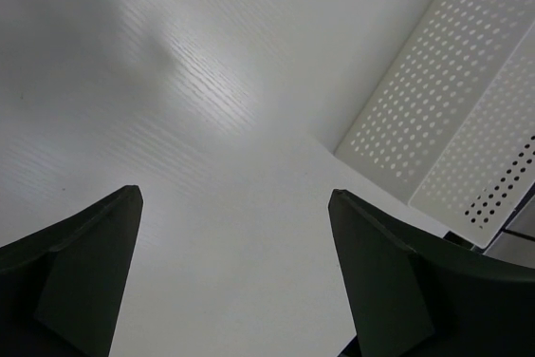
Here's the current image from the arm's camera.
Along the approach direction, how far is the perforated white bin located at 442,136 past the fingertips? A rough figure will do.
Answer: ~10 cm
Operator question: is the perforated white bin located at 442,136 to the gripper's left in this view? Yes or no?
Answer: no
